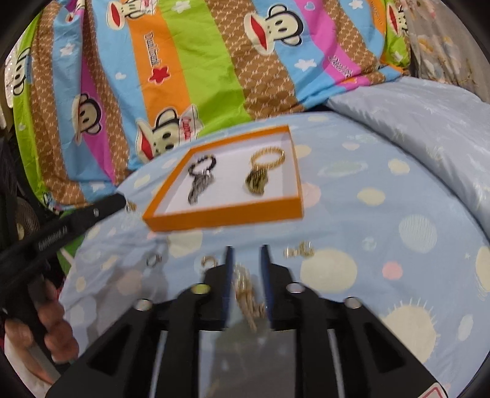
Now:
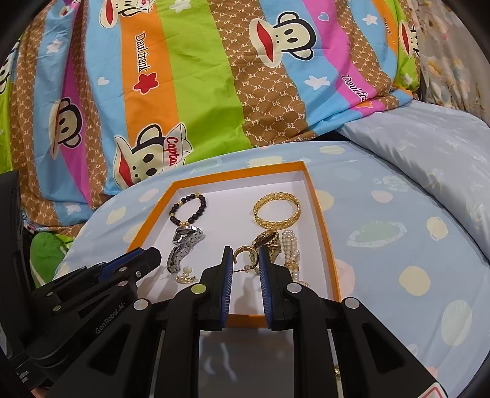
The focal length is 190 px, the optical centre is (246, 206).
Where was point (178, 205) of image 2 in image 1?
[194, 165]
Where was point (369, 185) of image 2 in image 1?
[342, 140]
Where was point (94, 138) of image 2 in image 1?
[115, 125]
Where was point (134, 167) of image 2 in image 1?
[154, 144]
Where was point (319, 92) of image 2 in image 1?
[307, 73]
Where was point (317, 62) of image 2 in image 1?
[305, 47]
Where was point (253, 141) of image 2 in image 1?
[253, 116]
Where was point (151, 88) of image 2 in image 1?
[164, 79]
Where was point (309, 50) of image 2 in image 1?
[298, 37]
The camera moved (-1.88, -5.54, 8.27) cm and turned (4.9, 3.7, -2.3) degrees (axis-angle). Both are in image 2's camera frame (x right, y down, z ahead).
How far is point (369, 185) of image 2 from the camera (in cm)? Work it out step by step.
In image 1: (342, 140)
Lens distortion: too large to triangulate
Depth ≈ 22.4 cm
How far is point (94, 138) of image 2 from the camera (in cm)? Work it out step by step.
In image 1: (115, 125)
Lens distortion: too large to triangulate
Depth ≈ 42.2 cm
